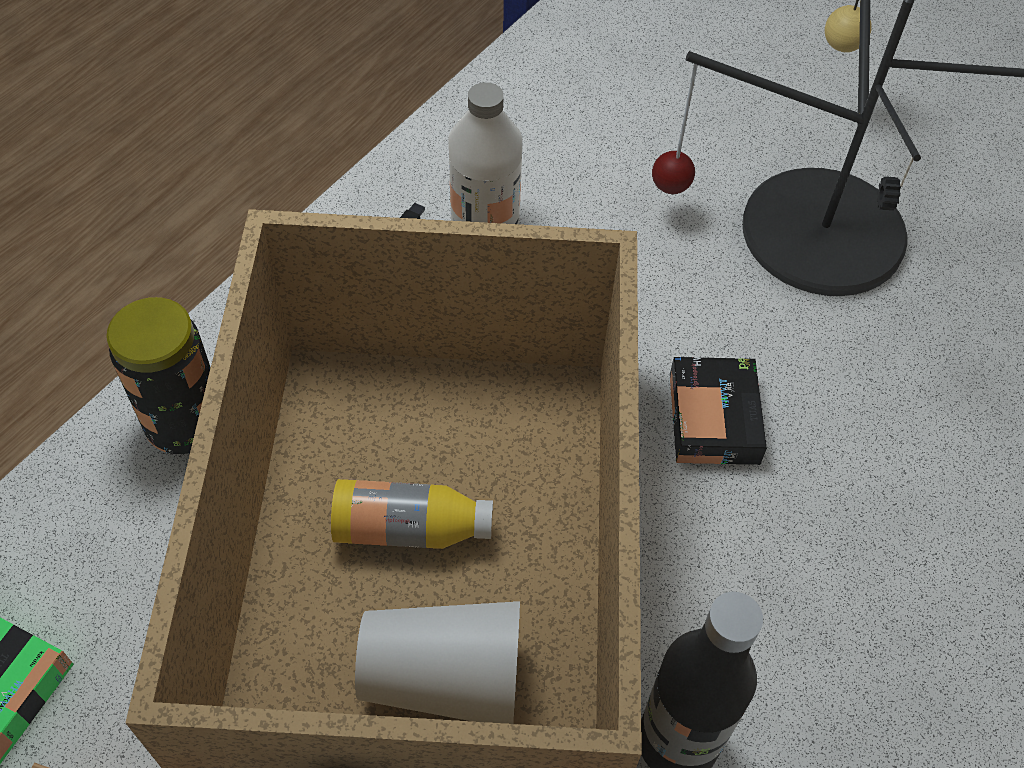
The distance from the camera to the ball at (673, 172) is 106 cm.
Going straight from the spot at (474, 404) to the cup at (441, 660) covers 27 cm.
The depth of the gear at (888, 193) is 87 cm.
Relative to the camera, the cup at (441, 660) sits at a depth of 79 cm.
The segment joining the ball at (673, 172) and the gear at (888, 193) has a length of 24 cm.
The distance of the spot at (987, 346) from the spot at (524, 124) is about 50 cm.
